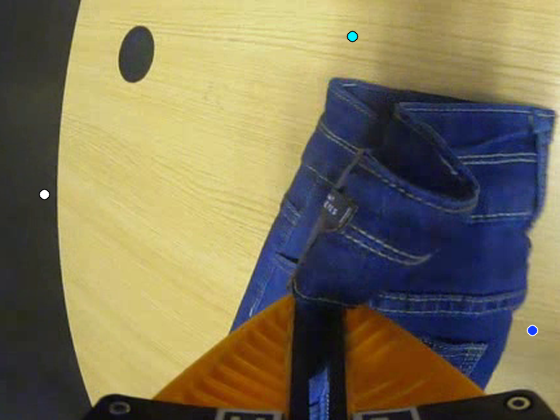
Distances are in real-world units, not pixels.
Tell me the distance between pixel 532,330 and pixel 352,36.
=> About 227 millimeters
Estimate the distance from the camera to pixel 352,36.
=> About 224 millimeters
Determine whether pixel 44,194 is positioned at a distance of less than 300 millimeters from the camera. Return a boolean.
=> False
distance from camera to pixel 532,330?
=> About 200 millimeters
